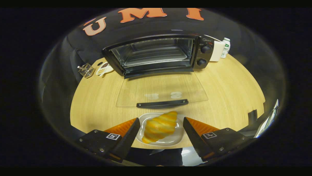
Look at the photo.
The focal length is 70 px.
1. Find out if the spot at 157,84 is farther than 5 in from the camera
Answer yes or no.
Yes
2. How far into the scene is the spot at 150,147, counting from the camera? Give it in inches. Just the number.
6.6
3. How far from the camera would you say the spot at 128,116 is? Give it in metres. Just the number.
0.243
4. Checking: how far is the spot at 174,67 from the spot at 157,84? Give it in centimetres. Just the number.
11.3
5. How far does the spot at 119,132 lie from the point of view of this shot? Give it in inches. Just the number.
3.3
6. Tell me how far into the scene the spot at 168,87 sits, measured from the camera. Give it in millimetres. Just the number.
294
